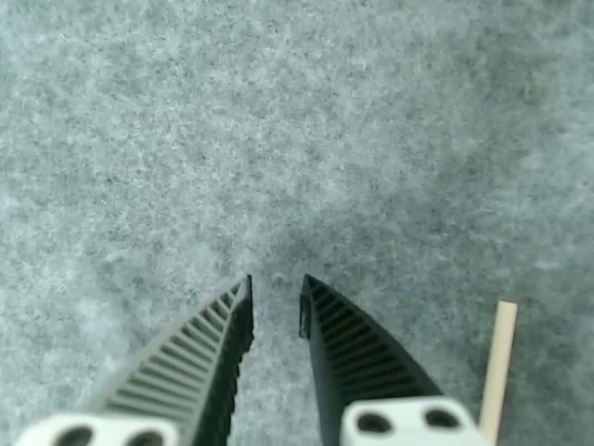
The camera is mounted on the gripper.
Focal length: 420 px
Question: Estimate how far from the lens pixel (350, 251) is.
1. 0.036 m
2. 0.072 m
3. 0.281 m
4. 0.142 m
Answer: 4

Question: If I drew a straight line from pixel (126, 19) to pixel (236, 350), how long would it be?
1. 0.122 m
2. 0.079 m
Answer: 1

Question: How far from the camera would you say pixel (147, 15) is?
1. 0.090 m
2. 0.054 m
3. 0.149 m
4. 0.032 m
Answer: 3

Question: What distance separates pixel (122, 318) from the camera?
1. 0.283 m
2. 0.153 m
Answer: 2

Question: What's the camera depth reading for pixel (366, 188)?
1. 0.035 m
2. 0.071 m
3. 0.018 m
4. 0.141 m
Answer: 4

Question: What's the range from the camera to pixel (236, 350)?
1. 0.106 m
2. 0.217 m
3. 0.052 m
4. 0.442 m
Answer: 1

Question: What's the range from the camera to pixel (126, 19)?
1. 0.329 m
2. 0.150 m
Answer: 2

